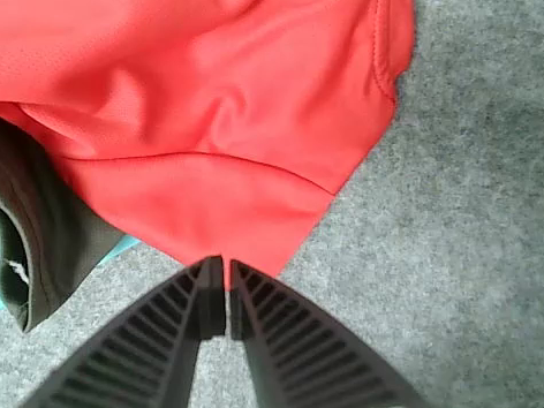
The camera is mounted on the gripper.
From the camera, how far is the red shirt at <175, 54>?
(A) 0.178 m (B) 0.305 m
(A)
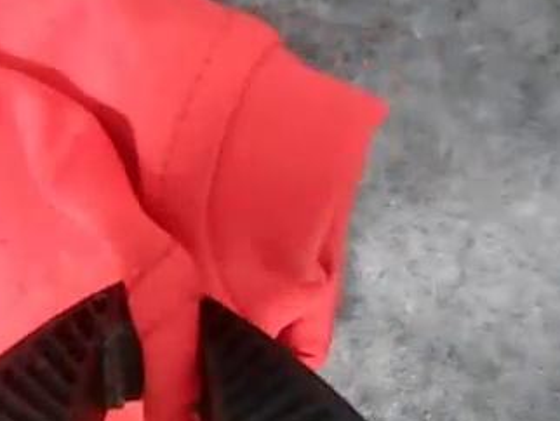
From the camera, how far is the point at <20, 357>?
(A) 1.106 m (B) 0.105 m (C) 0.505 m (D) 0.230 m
(B)
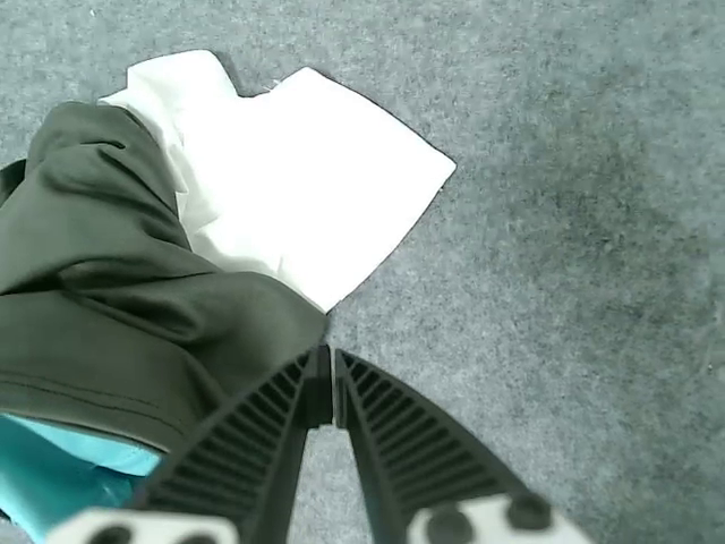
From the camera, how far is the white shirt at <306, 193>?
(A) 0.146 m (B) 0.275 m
(B)
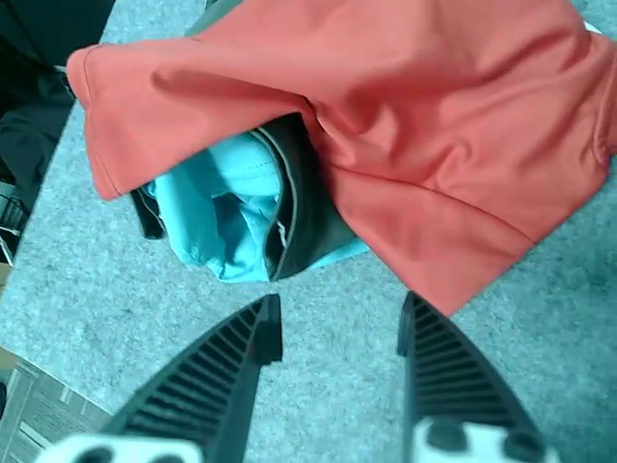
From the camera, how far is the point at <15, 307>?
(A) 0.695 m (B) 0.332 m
(B)
